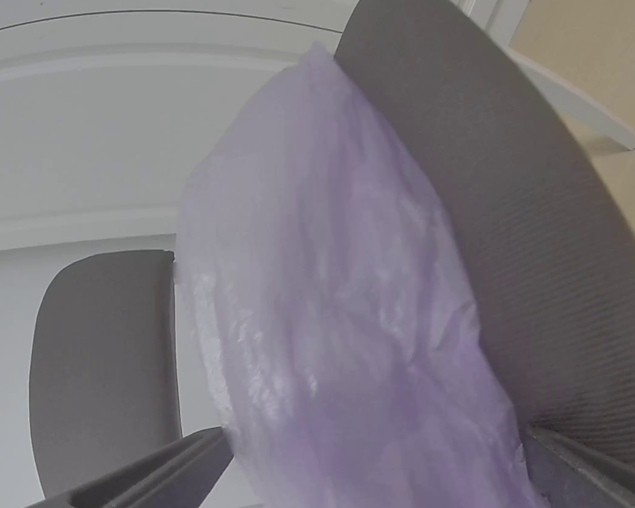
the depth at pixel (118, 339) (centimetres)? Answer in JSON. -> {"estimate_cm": 36.3}
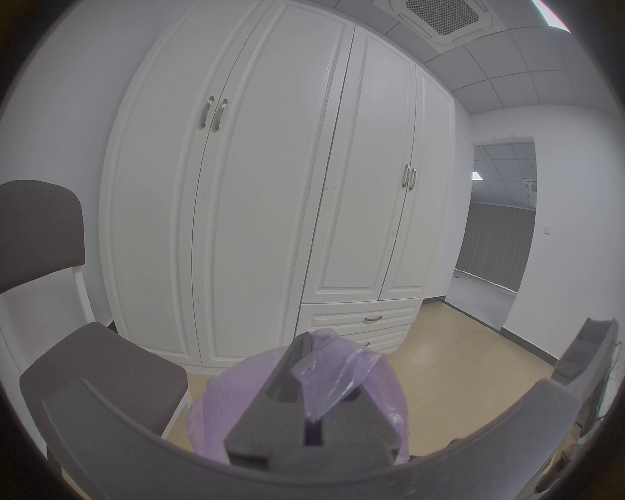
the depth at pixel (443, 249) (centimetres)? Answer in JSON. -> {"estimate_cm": 179.1}
